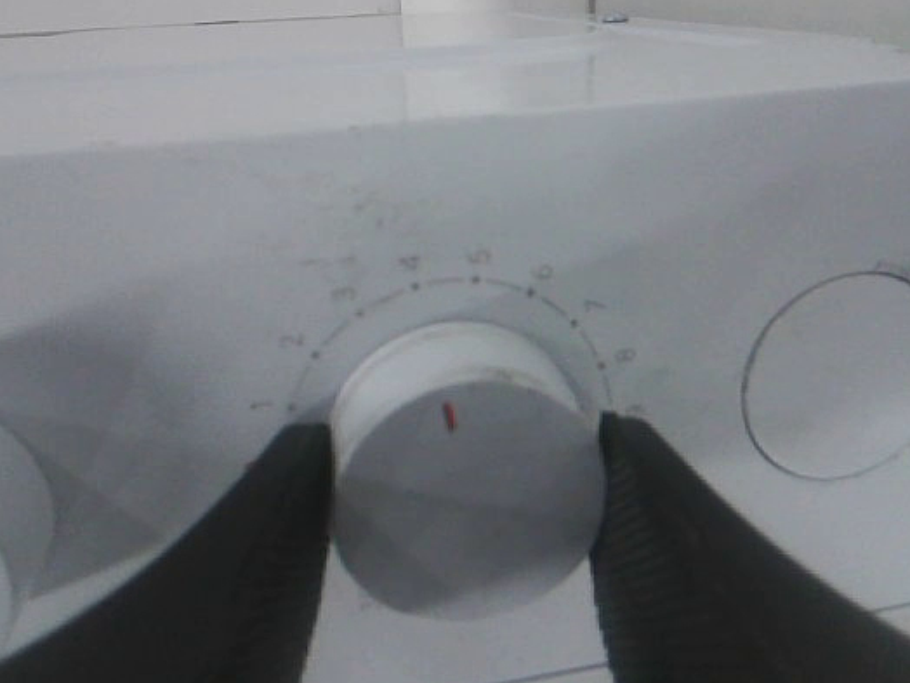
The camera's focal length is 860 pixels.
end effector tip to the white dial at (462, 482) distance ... 1.1 centimeters
